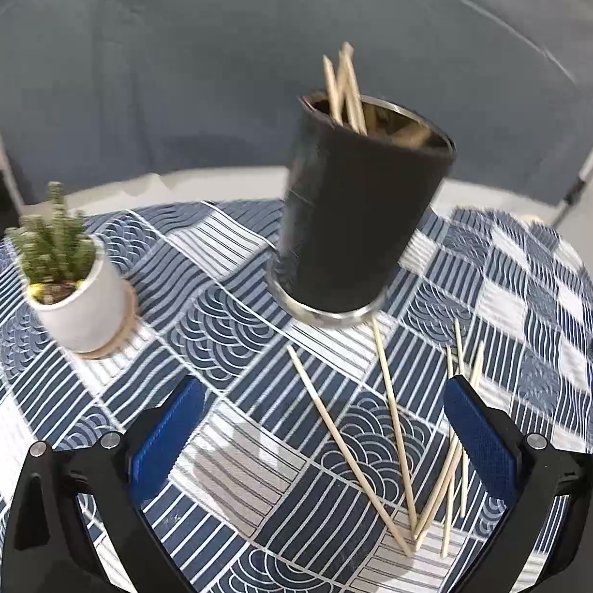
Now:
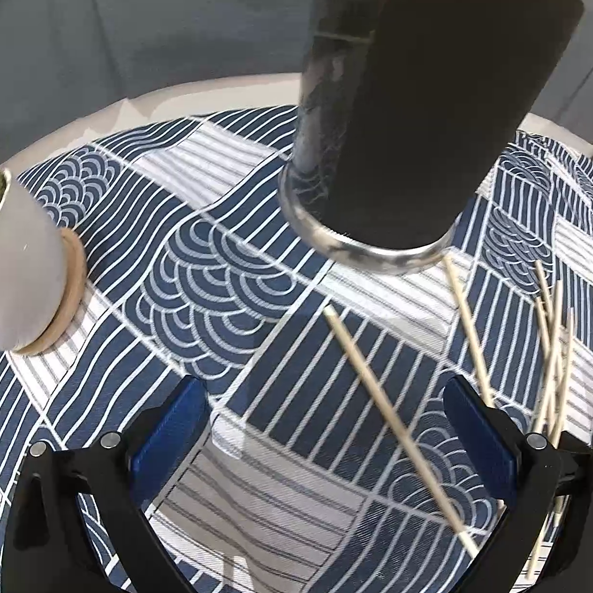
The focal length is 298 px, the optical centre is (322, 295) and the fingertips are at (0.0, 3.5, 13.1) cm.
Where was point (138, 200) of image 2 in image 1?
[171, 265]
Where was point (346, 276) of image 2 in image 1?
[302, 329]
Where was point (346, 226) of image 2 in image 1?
[304, 298]
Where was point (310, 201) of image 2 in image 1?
[284, 279]
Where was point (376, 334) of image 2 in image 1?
[318, 364]
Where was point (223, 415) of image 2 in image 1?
[224, 401]
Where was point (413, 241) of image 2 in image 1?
[346, 307]
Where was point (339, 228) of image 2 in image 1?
[300, 299]
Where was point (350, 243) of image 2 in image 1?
[306, 308]
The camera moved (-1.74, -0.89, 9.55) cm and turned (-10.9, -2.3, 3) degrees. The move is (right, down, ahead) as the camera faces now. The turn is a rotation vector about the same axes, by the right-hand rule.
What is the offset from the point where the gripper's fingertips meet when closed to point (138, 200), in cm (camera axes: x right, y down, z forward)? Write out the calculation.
Same point in image 1: (171, 265)
Lens distortion: too large to triangulate
Estimated depth: about 15.1 cm
Right of the camera: about -11.3 cm
Down from the camera: about -5.9 cm
Offset = (right, down, depth) - fingertips = (-11.3, -5.9, 15.1) - (0.0, 3.5, 13.1) = (-11.3, -9.4, 2.0) cm
If I closed now, would that point be between the fingertips? no
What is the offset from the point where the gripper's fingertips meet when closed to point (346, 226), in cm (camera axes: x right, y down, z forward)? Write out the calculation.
Same point in image 1: (304, 298)
Lens distortion: small
With the camera's turn undone = (304, 298) rotated by (10.9, 2.3, -3) degrees = (315, 241)
Parallax in x = 315 - 346 = -31 px
Pixels from centre = 315 - 322 = -7 px
Depth = (focal length * move right - pixels from centre * move ahead) / parallax = (298 * (-1.74) - (-7) * 9.55) / (-31) = (-518.52 - (-66.85)) / (-31) = -451.67 / (-31) = 14.6 cm
Right of the camera = (x - centre x) * depth / focal length = (346 - 322) * 14.6 / 298 = 1.2 cm
Down from the camera = (y - centre y) * depth / focal length = (226 - 295) * 14.6 / 298 = -3.4 cm
Offset = (right, down, depth) - fingertips = (1.2, -3.4, 14.6) - (0.0, 3.5, 13.1) = (1.2, -6.9, 1.5) cm
If I closed now, would that point be between the fingertips? no
